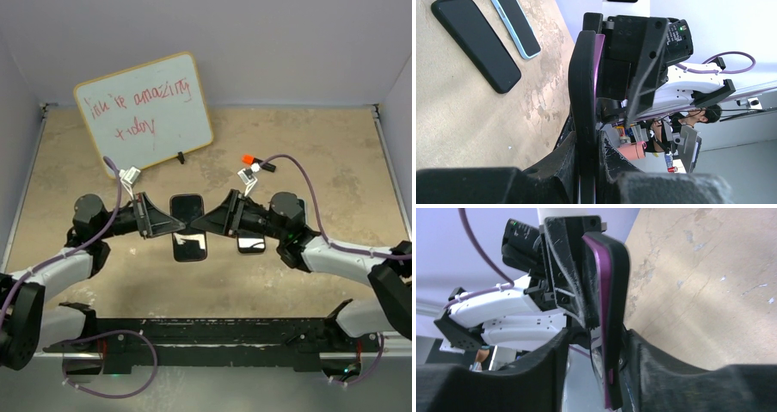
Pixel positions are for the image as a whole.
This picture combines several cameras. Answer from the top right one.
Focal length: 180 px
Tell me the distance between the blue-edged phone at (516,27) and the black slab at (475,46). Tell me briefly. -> Around 4.9 inches.
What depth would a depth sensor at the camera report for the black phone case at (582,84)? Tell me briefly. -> 3.4 inches from the camera.
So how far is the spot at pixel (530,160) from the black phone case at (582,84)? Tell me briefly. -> Estimated: 12.2 inches.
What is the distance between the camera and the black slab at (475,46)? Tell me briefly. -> Maybe 10.8 inches.
